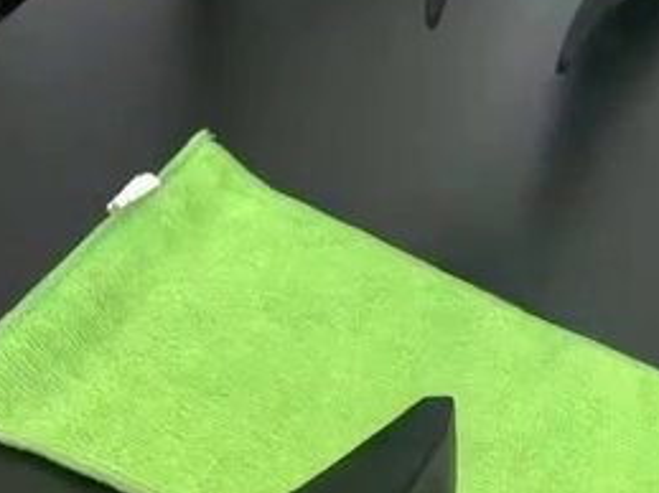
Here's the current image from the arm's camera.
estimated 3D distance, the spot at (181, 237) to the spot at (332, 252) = 6.6 centimeters
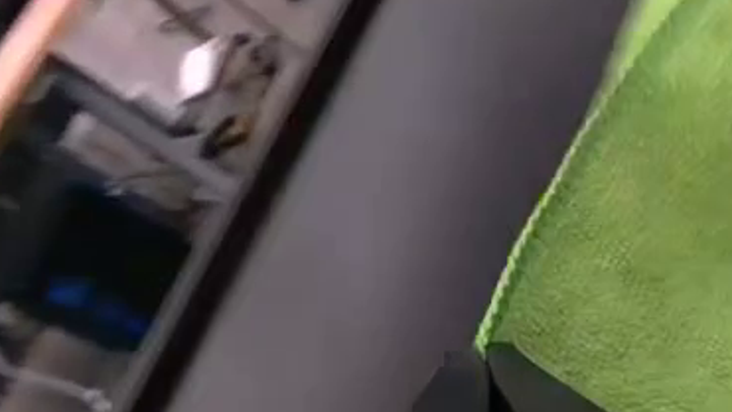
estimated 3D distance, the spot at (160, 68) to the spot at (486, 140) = 316.6 centimeters
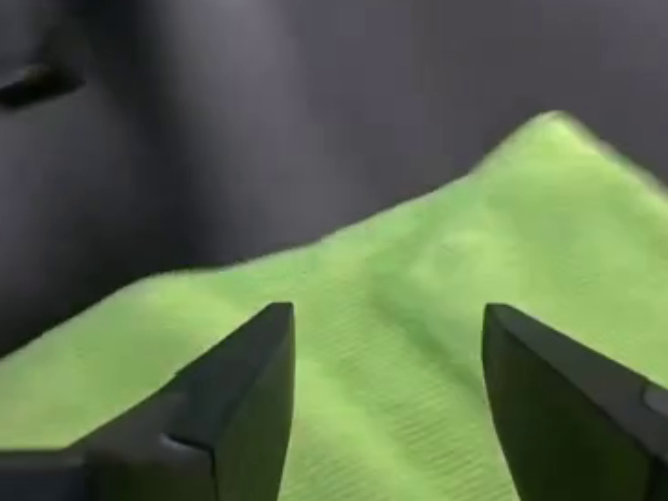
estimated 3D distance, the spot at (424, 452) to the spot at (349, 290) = 5.1 centimeters
